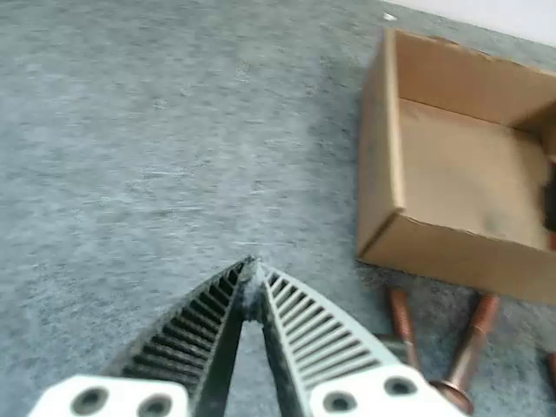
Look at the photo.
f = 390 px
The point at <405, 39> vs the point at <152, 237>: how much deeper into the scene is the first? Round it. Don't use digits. six centimetres
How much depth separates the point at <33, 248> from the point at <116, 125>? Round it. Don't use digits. five centimetres
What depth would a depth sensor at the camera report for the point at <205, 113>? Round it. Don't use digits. twenty-five centimetres
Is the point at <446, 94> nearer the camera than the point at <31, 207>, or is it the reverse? the point at <31, 207>
